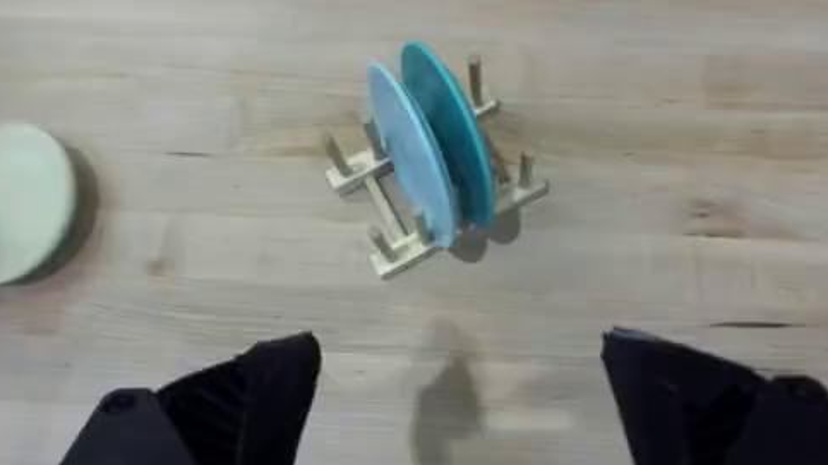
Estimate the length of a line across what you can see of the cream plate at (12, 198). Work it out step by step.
Physical span: about 12.1 cm
Edge pixels: (11, 122), (11, 282)
Span in pixels = 282 - 122 = 160 px
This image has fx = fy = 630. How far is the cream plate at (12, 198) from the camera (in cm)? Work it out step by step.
Distance = focal length * physical span / span in pixels = 630 * 12.1 / 160 = 47.6 cm
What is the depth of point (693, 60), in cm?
43.9
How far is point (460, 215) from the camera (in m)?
0.379
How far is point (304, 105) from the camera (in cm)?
45.1
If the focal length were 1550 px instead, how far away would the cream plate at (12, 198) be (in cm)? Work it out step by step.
Distance = focal length * physical span / span in pixels = 1550 * 12.1 / 160 = 117.2 cm
